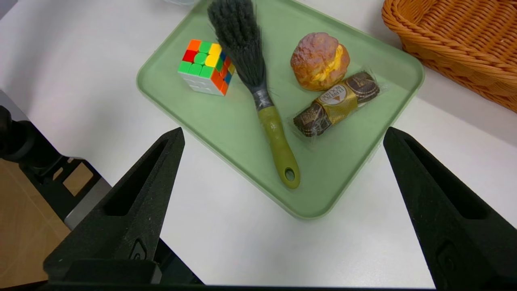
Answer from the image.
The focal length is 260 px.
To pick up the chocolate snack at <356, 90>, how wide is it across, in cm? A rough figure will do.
4 cm.
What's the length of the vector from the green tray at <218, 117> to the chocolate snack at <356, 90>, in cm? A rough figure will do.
20 cm.
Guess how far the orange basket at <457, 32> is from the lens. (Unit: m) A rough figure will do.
0.35 m.
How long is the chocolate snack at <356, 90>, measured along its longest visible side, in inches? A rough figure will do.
5 in.
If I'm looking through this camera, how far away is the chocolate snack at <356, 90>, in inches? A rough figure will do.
13 in.
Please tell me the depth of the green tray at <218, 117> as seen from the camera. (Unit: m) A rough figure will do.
0.40 m.
